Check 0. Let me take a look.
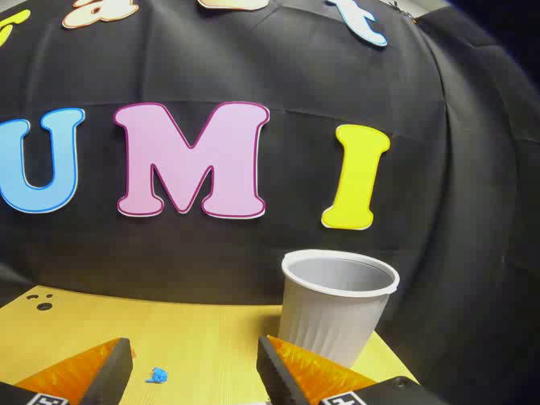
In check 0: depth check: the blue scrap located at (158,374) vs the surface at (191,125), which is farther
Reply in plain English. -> The surface at (191,125) is more distant.
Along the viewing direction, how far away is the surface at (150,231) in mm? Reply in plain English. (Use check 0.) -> Estimated at 604 mm.
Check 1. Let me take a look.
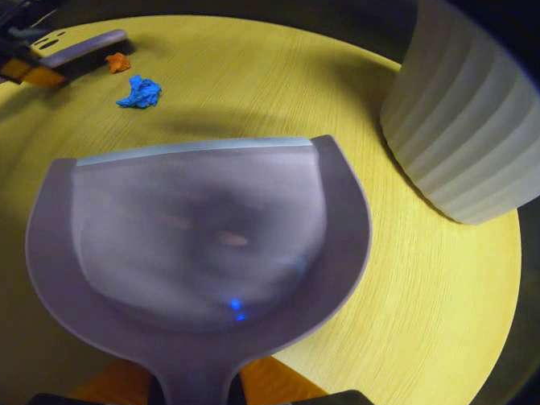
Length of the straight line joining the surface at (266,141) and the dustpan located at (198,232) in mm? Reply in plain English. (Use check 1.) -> It's about 86 mm.
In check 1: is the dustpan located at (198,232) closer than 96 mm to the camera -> No.
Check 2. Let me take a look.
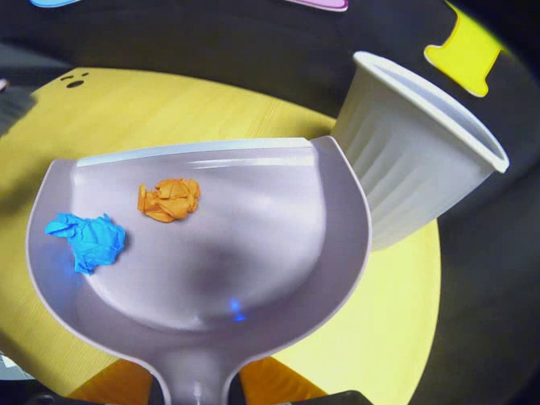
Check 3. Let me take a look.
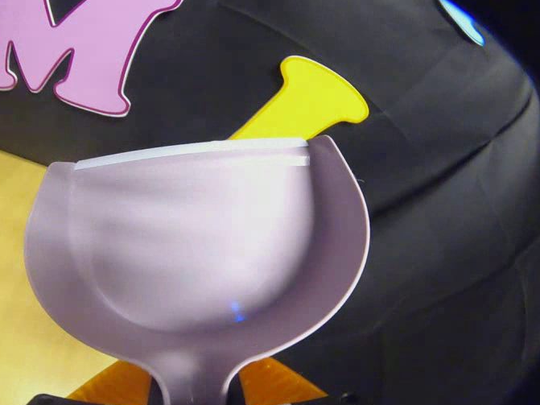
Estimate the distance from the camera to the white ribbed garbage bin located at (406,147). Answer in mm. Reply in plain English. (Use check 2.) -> The depth is 172 mm.
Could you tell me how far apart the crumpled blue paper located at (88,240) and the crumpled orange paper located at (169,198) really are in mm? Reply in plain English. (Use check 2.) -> Around 62 mm.
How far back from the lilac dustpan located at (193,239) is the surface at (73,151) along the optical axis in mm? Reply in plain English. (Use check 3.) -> The gap is 245 mm.
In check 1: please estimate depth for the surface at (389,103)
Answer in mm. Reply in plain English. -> 226 mm or so.
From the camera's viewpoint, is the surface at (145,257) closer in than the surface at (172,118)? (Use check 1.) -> Yes.
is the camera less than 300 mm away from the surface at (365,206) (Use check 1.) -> Yes.
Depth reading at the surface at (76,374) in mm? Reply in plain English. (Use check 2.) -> About 127 mm from the camera.
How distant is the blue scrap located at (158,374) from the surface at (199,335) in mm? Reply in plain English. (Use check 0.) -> Somewhere around 197 mm.
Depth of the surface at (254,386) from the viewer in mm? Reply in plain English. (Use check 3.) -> Somewhere near 80 mm.
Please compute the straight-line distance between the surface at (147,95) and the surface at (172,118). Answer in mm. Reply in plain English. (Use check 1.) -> About 39 mm.
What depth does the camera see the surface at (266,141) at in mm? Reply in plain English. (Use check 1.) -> Roughly 178 mm.
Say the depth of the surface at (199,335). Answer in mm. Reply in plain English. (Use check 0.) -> Around 537 mm.
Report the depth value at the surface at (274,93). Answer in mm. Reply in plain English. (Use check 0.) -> Approximately 626 mm.
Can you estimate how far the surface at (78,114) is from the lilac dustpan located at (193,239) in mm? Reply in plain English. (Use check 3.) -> I get 380 mm.
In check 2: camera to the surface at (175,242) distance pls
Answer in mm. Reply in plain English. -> It's roughly 152 mm from the lens.
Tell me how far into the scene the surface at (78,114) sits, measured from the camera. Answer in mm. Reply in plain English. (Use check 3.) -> Somewhere near 328 mm.
